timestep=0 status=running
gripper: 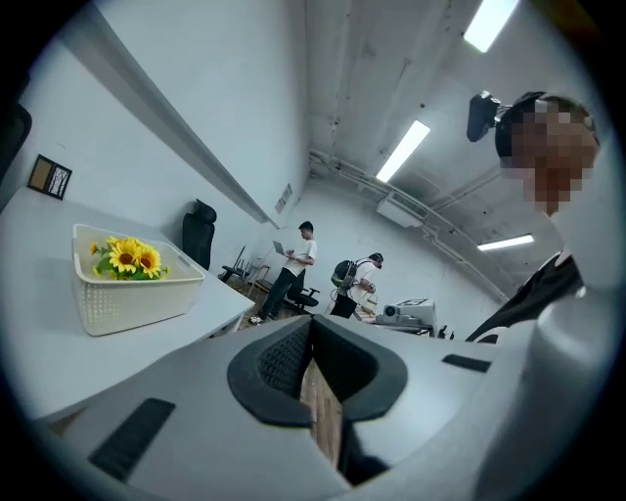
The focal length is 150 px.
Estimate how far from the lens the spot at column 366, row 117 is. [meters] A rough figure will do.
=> 1.6
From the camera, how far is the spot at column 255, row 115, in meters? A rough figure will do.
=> 1.0
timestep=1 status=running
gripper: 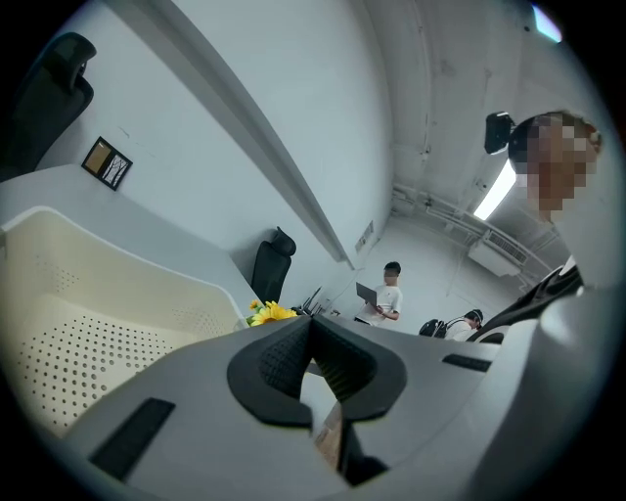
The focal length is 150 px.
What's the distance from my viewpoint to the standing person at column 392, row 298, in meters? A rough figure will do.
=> 1.6
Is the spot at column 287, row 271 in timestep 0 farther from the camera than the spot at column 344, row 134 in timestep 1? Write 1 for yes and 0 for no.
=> 1
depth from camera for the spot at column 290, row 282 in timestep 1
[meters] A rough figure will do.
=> 1.7
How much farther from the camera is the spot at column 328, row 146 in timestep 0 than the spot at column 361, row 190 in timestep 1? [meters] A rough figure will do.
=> 0.7
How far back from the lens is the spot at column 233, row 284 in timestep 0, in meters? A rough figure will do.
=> 2.1
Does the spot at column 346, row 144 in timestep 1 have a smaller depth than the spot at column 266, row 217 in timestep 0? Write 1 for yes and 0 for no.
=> 1
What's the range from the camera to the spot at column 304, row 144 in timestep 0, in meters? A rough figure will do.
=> 2.2
